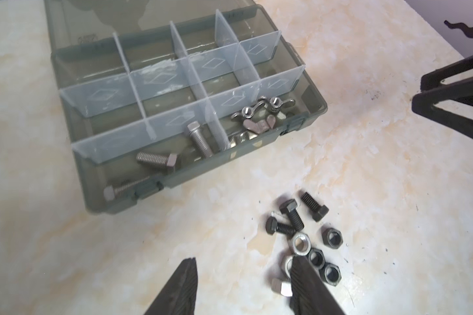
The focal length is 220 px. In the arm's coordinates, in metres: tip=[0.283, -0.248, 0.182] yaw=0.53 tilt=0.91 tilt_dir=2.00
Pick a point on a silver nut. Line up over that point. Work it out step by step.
Silver nut: pixel (281, 287)
Going straight down, the gripper lands at: (219, 263)
Offset right in the image ≈ 0.063 m
Offset up in the image ≈ -0.021 m
Image right, in the arm's axes = (cos(yaw), sin(yaw)) = (cos(0.53), sin(0.53)) = (0.863, 0.506)
Image up, in the arm's axes = (-sin(yaw), cos(yaw)) = (-0.506, 0.863)
Move = offset right · image right + offset up · image up = 0.063 · (0.863, 0.506) + (-0.021) · (-0.506, 0.863) = (0.065, 0.014) m
Target = tip + move = (0.283, -0.248) + (0.065, 0.014) = (0.348, -0.234) m
Length of the move = √(0.065² + 0.014²) = 0.066 m
Lined up already (within 0.02 m)? 0.066 ≥ 0.02, so no
